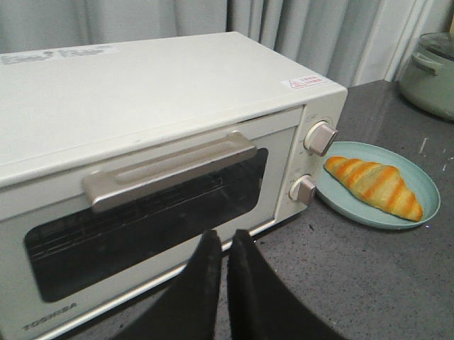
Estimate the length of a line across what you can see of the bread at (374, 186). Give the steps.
Real size ~ 6.5 cm
Endpoints: (367, 203), (384, 165)
Size in pixels = sqrt((384 - 367)**2 + (203 - 165)**2) = 42 px
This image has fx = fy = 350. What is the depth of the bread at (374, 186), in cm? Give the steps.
Depth = focal length * real size / size in pixels = 350 * 6.5 / 42 = 54.2 cm
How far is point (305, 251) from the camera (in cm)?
44.5
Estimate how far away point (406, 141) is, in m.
0.70
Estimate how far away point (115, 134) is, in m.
0.25
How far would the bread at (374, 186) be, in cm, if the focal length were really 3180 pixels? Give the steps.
Depth = focal length * real size / size in pixels = 3180 * 6.5 / 42 = 492.1 cm
